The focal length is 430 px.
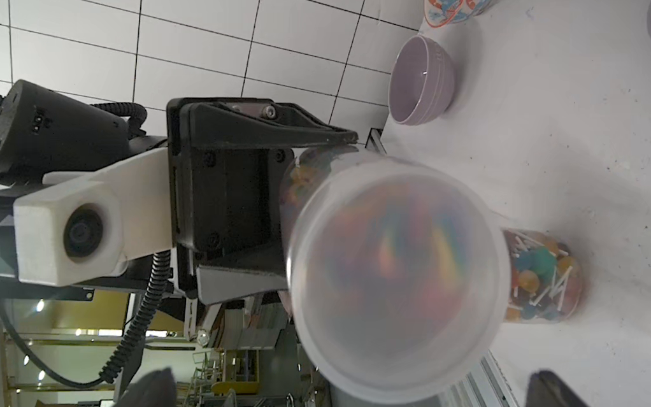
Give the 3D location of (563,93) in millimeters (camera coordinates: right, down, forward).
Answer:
(227, -98, 386)

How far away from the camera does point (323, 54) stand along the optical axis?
0.722m

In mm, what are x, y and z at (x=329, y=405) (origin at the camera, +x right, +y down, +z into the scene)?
(10, 353, 866)

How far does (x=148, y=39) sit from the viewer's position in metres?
0.663

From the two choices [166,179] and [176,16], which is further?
[176,16]

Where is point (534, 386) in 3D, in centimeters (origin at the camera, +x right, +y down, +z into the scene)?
(4.6, 3.7, 9.7)

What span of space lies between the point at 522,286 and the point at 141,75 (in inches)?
24.77

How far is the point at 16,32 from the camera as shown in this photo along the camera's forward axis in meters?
0.628

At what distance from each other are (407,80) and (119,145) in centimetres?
44.0

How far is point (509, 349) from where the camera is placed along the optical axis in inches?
17.04

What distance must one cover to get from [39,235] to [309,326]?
11.7cm

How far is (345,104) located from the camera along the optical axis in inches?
30.84

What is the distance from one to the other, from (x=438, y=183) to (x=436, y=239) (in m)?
0.013

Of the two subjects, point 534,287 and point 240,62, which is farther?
point 240,62

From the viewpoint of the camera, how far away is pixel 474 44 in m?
0.532

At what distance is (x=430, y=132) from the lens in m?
0.619

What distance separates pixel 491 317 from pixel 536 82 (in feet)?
1.271

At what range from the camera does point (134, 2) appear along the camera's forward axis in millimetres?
629

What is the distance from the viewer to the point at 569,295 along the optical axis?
1.143 feet

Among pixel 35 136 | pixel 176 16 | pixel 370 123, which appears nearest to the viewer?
pixel 35 136

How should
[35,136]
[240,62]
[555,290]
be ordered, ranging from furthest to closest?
[240,62]
[555,290]
[35,136]

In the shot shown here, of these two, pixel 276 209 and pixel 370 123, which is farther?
pixel 370 123

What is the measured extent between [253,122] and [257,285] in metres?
0.077
